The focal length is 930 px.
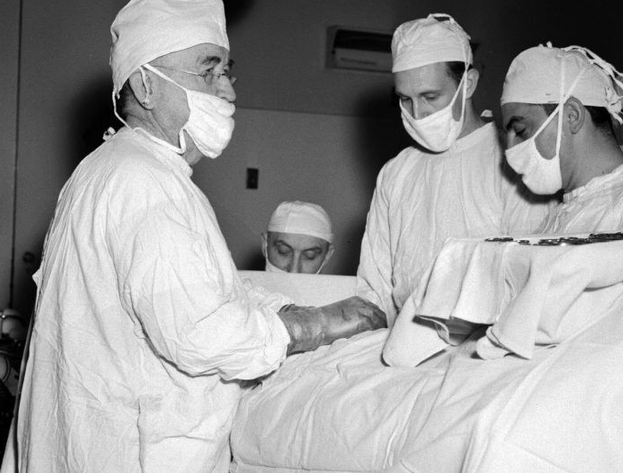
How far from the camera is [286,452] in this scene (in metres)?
1.95

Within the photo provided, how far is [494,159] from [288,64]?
9.29 feet

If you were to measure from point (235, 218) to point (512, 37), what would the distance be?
204 centimetres

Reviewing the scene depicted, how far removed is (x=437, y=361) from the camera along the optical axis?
6.08ft

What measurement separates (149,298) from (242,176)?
3590 mm

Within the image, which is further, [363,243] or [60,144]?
[60,144]

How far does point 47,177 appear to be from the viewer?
535 centimetres

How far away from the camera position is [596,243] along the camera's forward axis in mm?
1570

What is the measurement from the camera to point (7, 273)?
17.5 feet

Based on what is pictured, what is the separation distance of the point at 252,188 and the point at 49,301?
3.41m

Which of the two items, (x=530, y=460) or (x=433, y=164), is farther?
(x=433, y=164)

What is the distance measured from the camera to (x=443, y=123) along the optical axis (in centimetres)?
285

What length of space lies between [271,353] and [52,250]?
1.84 feet

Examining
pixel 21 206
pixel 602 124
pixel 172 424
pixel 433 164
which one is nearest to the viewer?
pixel 172 424

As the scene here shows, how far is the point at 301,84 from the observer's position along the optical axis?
5.49 meters

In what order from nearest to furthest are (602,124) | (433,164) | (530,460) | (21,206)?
(530,460) < (602,124) < (433,164) < (21,206)

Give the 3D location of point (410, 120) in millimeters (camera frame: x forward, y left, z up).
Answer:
(2874, -306, 357)

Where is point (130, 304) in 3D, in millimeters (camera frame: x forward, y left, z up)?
(1942, 377, -142)

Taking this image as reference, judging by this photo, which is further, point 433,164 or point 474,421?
point 433,164

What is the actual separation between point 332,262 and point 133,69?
338 cm

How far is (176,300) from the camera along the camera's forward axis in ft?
6.13

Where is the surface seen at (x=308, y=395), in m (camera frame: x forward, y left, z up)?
(1.99, 0.01, -0.34)

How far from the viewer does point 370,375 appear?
6.25ft
